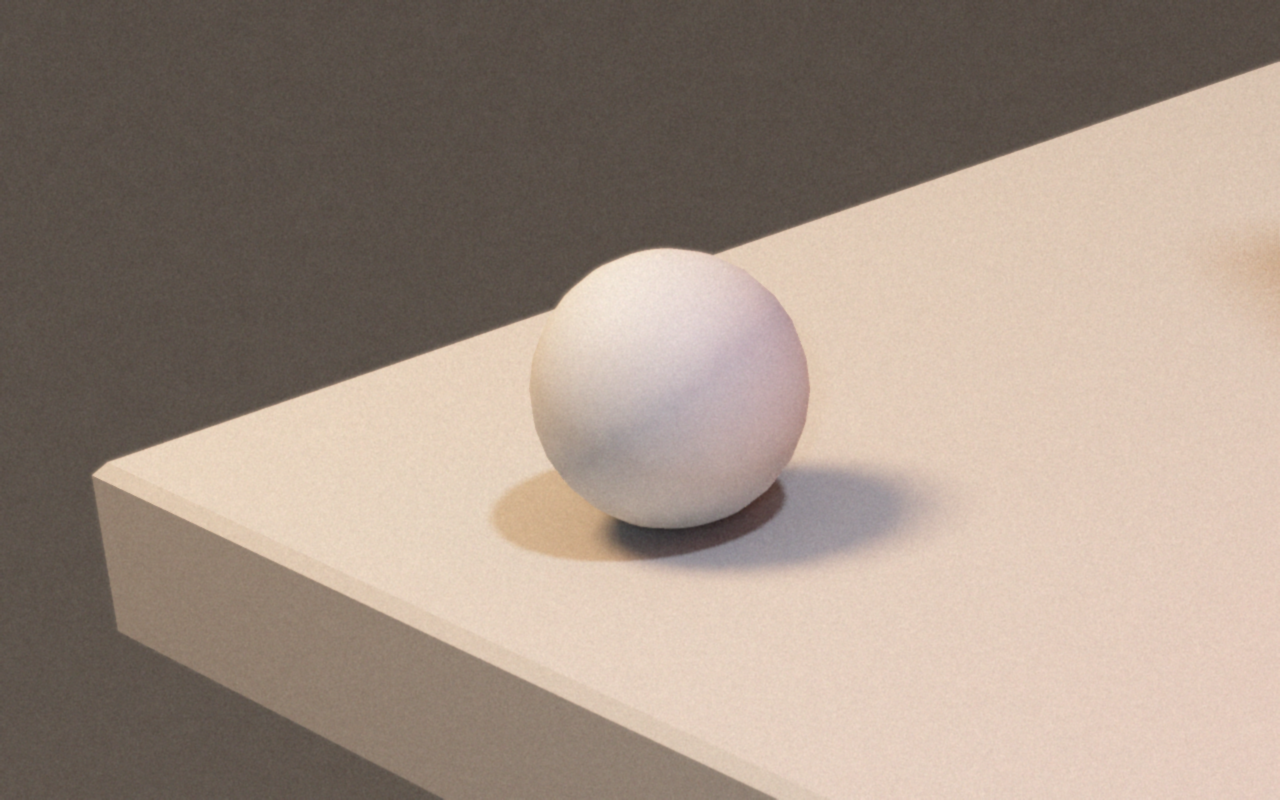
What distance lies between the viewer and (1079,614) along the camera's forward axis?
74.3 cm

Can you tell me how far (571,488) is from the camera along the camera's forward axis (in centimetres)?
78.4

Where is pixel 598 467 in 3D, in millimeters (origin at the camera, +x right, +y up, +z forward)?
(-6, -9, 774)

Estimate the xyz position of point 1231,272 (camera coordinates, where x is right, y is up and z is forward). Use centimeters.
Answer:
(9.2, 2.0, 86.3)

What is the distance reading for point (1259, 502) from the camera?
0.772m

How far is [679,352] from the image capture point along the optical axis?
76.7 centimetres

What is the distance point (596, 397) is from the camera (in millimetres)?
770

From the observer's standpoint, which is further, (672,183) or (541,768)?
(672,183)

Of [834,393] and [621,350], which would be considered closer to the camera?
[621,350]

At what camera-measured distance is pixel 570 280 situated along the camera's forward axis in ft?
11.160

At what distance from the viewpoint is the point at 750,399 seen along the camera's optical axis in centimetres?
77.0

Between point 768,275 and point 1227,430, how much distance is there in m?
0.113

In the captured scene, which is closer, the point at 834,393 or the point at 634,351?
the point at 634,351

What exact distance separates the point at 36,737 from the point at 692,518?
6.812ft

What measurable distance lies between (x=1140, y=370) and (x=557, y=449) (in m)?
0.100

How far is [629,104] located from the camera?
3732 millimetres

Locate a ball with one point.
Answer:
(669, 388)
